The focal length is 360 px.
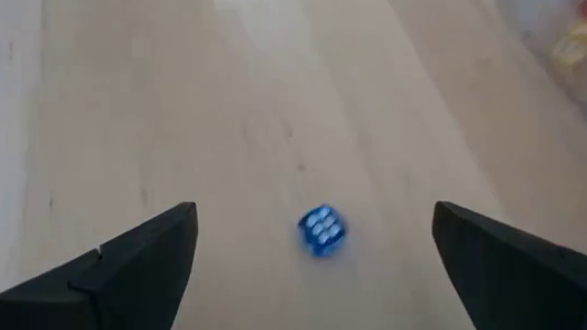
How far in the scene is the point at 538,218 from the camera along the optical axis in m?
0.14

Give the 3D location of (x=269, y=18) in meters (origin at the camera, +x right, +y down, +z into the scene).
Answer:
(-0.013, -0.080, 0.195)

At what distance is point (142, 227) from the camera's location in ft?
0.28

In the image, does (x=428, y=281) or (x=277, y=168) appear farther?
(x=277, y=168)

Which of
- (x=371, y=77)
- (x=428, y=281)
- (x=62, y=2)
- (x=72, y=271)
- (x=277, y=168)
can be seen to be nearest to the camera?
(x=72, y=271)

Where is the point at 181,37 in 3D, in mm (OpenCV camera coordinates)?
(-60, -68, 189)

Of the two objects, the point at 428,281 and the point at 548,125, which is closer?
the point at 428,281

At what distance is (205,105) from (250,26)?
0.182 feet

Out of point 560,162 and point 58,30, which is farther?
point 58,30

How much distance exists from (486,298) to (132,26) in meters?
0.20

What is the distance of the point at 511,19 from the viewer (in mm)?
193

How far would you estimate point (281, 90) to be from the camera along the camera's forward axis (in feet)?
0.57

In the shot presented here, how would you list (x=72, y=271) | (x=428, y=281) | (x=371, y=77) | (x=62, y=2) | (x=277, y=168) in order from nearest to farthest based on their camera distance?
(x=72, y=271)
(x=428, y=281)
(x=277, y=168)
(x=371, y=77)
(x=62, y=2)

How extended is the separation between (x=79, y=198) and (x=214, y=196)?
0.06 metres

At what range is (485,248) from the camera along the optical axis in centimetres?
8.5

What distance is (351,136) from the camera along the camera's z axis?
0.16 metres

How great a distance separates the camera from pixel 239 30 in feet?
0.63

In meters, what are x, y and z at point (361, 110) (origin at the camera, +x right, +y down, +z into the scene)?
(0.032, -0.025, 0.167)

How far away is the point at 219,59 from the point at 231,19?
0.095ft

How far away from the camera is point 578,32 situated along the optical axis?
188 millimetres

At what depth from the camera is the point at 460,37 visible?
0.19m

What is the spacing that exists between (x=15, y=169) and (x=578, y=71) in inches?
10.52

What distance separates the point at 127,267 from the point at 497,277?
78mm
